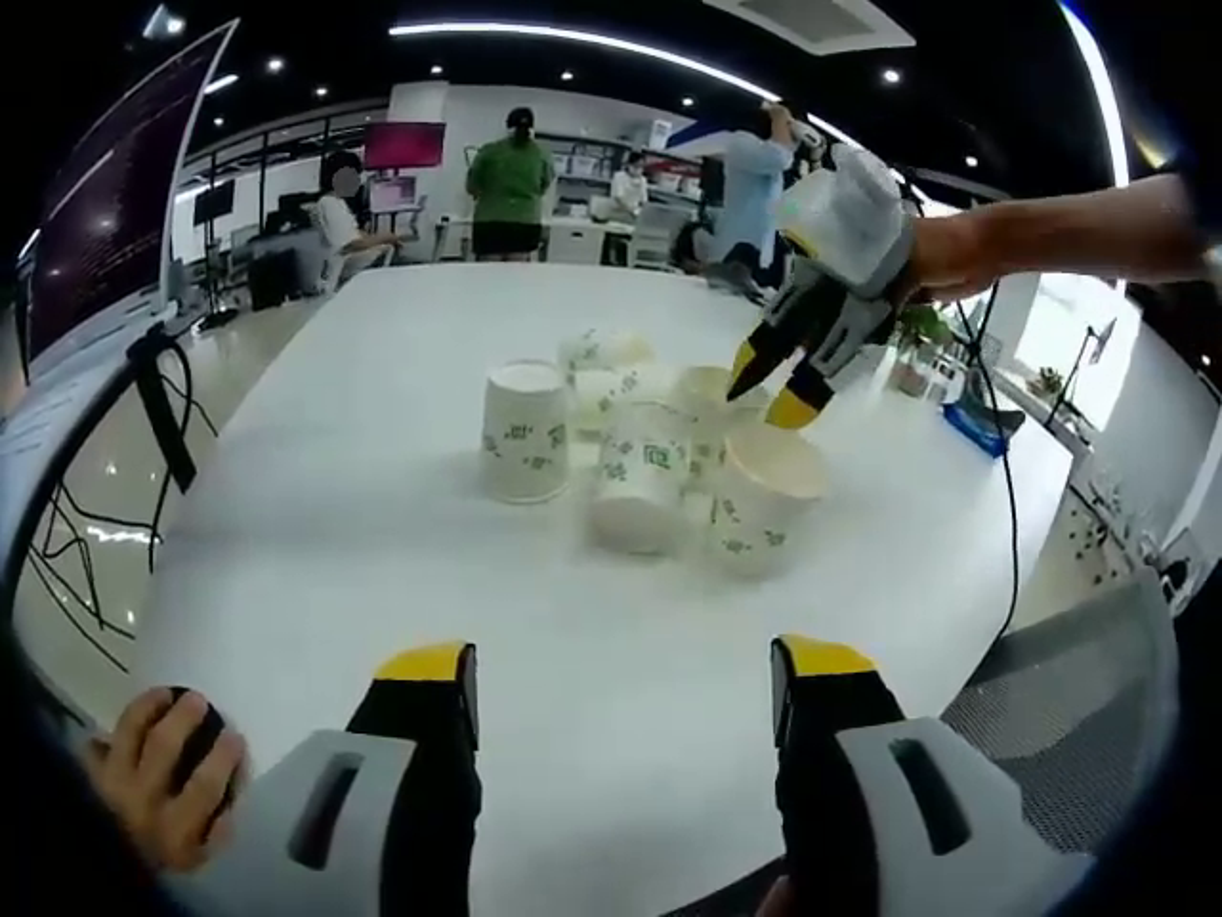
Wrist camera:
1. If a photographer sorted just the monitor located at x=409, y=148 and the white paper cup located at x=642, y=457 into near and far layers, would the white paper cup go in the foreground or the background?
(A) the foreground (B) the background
A
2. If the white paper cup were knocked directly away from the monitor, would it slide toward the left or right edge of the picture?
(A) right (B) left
A
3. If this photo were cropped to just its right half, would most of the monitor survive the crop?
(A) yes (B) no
B
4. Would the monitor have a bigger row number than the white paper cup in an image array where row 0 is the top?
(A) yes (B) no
B
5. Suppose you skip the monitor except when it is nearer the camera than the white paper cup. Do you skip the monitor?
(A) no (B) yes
B
